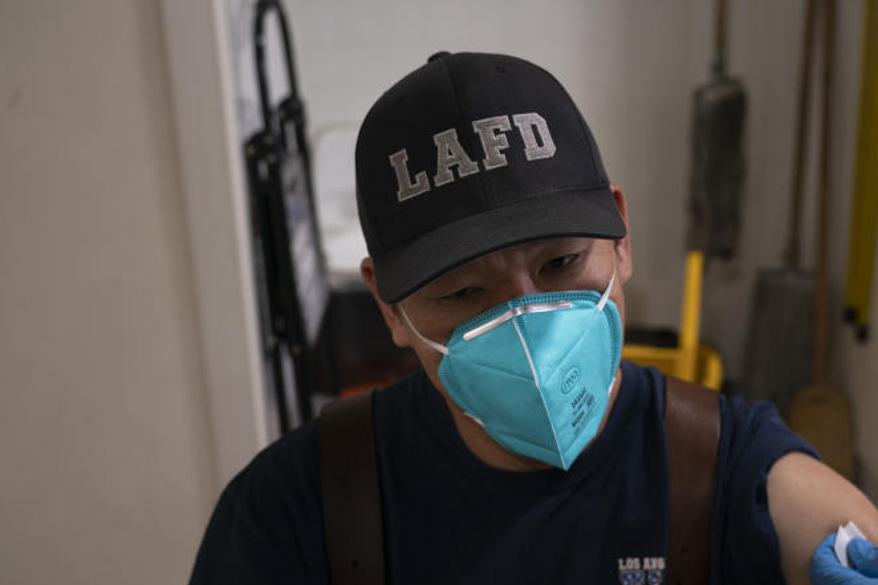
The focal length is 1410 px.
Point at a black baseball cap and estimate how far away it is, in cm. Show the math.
Pixel: (474, 167)
Edge pixels: (357, 204), (588, 133)
Apparent size = sqrt((588 - 357)^2 + (204 - 133)^2) = 242 px
True size: about 17.0 cm
Depth = focal length * true size / apparent size = 1410 * 17.0 / 242 = 99.0 cm
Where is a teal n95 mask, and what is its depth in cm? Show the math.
Pixel: (536, 370)
Edge pixels: (448, 391), (621, 346)
Apparent size = sqrt((621 - 448)^2 + (391 - 346)^2) = 179 px
True size: about 12.7 cm
Depth = focal length * true size / apparent size = 1410 * 12.7 / 179 = 100.0 cm
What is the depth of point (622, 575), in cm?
106.1
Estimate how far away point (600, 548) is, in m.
1.063
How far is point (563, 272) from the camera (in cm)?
103.2
